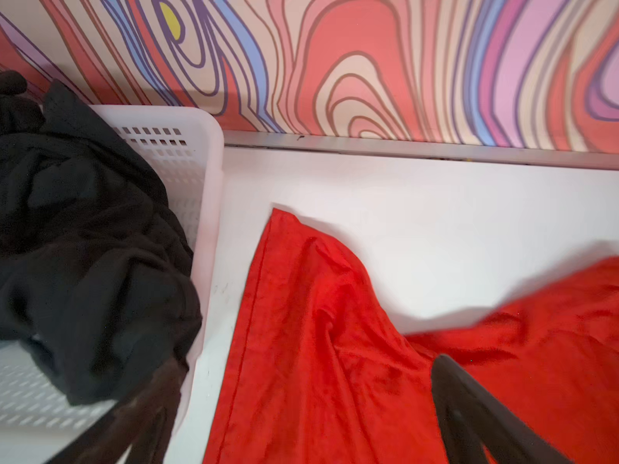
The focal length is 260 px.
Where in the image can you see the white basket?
(205, 161)

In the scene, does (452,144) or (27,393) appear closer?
(27,393)

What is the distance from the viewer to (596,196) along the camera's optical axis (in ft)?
1.08

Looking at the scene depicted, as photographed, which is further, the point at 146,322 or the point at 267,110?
the point at 267,110

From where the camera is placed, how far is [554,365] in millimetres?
279

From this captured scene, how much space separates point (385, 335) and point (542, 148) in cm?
33.2

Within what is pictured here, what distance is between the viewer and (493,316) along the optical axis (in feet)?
0.95

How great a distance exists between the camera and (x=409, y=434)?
262 mm

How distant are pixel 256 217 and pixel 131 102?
0.769 ft

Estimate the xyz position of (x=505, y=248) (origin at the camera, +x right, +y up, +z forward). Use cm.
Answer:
(22.9, -1.7, 31.3)

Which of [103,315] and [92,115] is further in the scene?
[92,115]

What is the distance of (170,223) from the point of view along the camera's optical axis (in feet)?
0.95

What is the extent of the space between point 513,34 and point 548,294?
24.5cm

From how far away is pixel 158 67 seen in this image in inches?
11.56

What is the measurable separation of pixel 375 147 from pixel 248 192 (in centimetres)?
18.4

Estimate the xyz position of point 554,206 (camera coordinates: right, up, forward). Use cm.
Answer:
(29.8, 2.9, 32.6)

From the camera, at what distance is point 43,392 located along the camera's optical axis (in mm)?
214

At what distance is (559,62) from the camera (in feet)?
0.85
